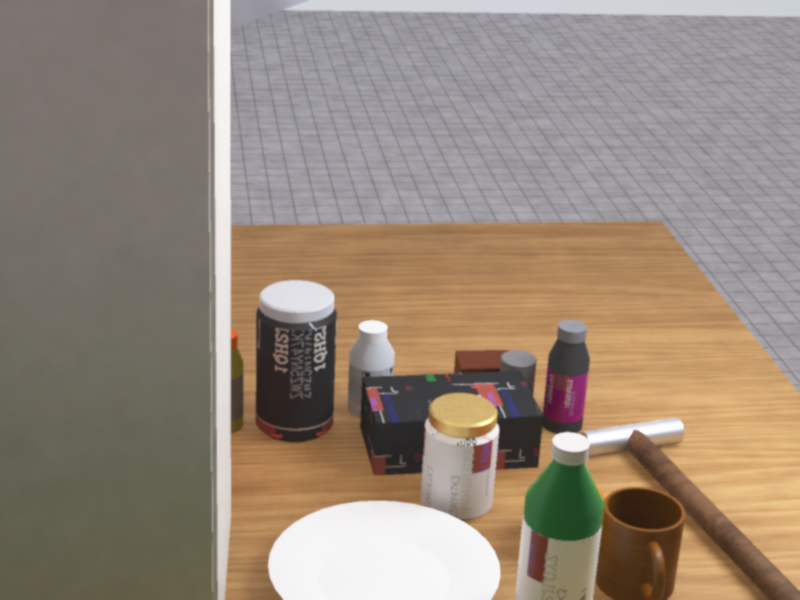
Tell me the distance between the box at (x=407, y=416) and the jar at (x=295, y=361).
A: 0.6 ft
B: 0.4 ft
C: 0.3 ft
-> B
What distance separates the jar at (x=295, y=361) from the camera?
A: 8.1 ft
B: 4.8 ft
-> B
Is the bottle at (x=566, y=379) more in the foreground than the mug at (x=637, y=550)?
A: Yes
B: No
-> B
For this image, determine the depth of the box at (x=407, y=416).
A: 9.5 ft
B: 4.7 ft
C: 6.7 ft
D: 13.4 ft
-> B
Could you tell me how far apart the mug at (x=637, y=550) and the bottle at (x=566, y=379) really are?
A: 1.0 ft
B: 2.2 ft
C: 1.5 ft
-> A
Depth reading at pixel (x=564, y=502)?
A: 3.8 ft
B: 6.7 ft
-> A
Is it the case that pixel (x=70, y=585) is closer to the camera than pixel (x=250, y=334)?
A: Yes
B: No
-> A
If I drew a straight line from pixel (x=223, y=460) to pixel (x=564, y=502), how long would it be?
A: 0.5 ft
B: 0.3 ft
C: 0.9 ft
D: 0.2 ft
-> C
